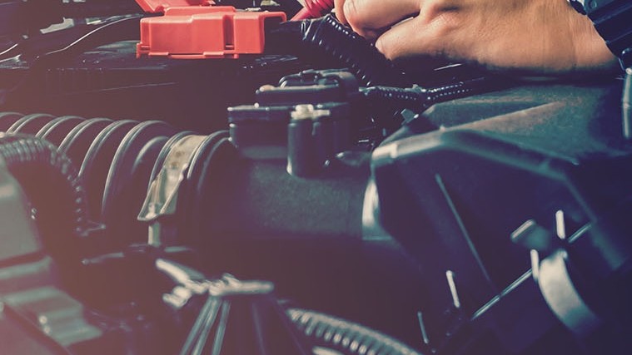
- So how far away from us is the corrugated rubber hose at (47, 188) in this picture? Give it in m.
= 0.869
